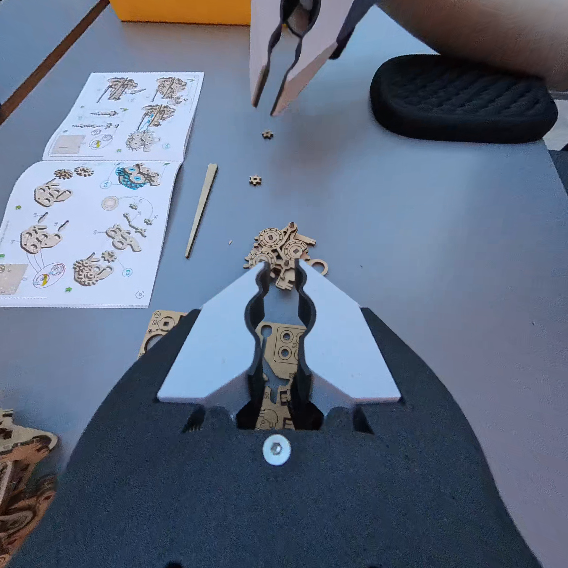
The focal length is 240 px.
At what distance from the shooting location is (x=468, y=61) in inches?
10.70

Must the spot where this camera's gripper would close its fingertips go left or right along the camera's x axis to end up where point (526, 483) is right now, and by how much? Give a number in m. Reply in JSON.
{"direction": "right", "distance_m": 0.139}

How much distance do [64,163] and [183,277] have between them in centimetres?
18.0

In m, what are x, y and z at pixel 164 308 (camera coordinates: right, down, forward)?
(-0.090, 0.019, 0.179)

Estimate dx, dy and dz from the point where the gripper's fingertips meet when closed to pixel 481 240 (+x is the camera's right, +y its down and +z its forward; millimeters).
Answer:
(167, -23, 48)

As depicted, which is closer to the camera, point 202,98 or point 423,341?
point 423,341

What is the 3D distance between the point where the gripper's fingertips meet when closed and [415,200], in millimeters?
151

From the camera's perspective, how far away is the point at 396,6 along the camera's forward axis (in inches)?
9.44

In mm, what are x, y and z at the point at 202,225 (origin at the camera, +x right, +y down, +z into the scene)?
(-71, -51, 208)

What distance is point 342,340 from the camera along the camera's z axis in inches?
3.18

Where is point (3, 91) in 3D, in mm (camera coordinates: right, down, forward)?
(-336, -230, 285)

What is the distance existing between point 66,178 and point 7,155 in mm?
89

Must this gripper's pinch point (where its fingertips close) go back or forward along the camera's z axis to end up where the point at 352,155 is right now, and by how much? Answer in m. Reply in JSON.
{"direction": "forward", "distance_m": 0.088}

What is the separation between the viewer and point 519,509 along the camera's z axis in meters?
0.131

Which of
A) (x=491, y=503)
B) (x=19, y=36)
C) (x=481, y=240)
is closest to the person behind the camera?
(x=491, y=503)

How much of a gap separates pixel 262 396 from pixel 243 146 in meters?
0.236

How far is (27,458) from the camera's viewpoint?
12.0cm

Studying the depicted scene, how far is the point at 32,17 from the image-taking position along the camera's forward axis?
0.357m

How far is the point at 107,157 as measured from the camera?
0.237 metres

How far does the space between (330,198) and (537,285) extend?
17.5cm

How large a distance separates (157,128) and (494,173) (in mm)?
344

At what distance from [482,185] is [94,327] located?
0.351 meters

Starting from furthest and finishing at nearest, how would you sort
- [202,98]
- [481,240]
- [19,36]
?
1. [19,36]
2. [202,98]
3. [481,240]

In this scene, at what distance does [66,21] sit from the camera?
35.1 centimetres

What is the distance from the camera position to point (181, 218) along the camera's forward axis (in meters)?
0.211

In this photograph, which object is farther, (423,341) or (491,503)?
(423,341)

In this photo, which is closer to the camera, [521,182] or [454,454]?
[454,454]
